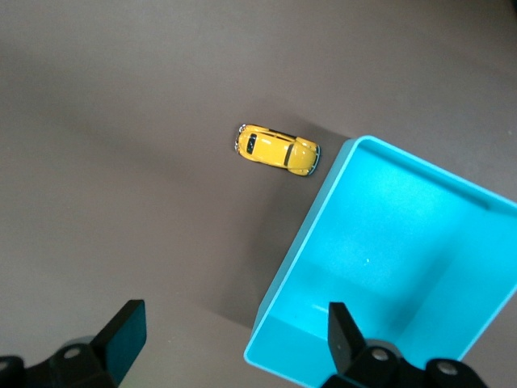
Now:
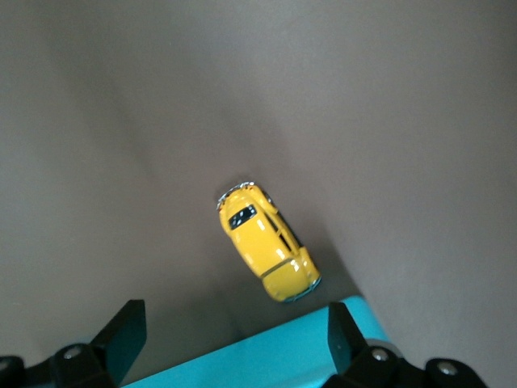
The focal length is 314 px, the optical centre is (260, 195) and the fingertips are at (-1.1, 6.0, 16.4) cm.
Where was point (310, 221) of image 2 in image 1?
[289, 120]
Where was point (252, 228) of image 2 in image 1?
[263, 146]
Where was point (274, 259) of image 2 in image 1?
[284, 152]
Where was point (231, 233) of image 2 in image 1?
[254, 157]
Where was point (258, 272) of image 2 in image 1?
[283, 165]
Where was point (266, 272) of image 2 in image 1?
[286, 161]
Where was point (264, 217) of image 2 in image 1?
[263, 135]
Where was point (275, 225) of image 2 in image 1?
[271, 134]
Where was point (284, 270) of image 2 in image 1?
[295, 154]
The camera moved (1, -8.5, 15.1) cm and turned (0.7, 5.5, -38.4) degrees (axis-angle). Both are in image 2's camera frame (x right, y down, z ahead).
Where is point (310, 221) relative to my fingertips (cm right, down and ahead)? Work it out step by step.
In image 1: (289, 120)
Lens distortion: small
Without the rotation = (289, 120) rotated by (-0.7, -5.5, 38.4) degrees = (299, 149)
Parallax in y = 149 − 221 = -72 px
Pixels from centre = 149 − 195 = -46 px
Depth = (focal length × move down − pixels from centre × move ahead) ÷ parallax = (314 × (-8.5) − (-46) × 15.1) ÷ (-72) = (-2669 − (-694.6)) ÷ (-72) = -1974.4 ÷ (-72) = 27.4 cm
Right of the camera = (x − centre x) × depth ÷ focal length = (310 − 260) × 27.4 ÷ 314 = 4.4 cm
Down from the camera = (y − centre y) × depth ÷ focal length = (221 − 195) × 27.4 ÷ 314 = 2.3 cm
From the fingertips = (right, down, depth) − fingertips = (4.4, 2.3, 27.4) − (-1.1, 6.0, 16.4) = (5.5, -3.7, 11.0) cm
Between the fingers? no
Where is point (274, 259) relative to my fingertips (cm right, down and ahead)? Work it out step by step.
In image 1: (284, 152)
Lens distortion: small
Without the rotation = (284, 152) rotated by (-0.7, -5.5, 38.4) degrees = (276, 170)
Parallax in y = 170 − 259 = -89 px
Pixels from centre = 170 − 195 = -25 px
Depth = (focal length × move down − pixels from centre × move ahead) ÷ parallax = (314 × (-8.5) − (-25) × 15.1) ÷ (-89) = (-2669 − (-377.5)) ÷ (-89) = -2291.5 ÷ (-89) = 25.7 cm
Right of the camera = (x − centre x) × depth ÷ focal length = (274 − 260) × 25.7 ÷ 314 = 1.1 cm
Down from the camera = (y − centre y) × depth ÷ focal length = (259 − 195) × 25.7 ÷ 314 = 5.2 cm
From the fingertips = (right, down, depth) − fingertips = (1.1, 5.2, 25.7) − (-1.1, 6.0, 16.4) = (2.2, -0.8, 9.3) cm
Between the fingers? no
